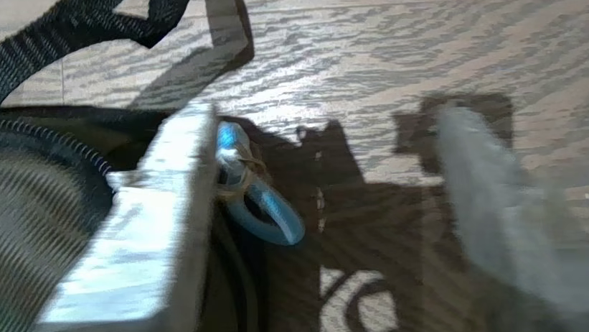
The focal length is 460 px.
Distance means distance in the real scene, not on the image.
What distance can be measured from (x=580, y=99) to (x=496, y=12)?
0.067m

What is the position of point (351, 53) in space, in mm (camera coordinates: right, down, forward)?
(34, -66, 271)

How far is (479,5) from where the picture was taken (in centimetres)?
26.0

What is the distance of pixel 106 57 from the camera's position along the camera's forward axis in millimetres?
287

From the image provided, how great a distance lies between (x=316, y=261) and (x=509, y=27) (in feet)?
0.573

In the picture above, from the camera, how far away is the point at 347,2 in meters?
0.269

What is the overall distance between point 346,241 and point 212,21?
0.509 ft

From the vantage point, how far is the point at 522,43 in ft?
0.851

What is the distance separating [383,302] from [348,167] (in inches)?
3.25

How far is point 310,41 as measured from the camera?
0.273m

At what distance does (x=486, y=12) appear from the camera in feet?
0.855

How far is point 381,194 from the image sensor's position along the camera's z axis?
0.902 feet

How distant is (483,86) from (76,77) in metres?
0.247

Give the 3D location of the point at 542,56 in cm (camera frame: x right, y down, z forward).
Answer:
(13.9, -6.1, 25.9)

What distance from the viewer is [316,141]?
0.278 metres

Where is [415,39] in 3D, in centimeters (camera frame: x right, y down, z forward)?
(7.0, -7.3, 26.6)

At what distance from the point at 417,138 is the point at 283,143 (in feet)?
0.259

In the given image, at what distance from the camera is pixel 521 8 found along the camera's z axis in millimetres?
258
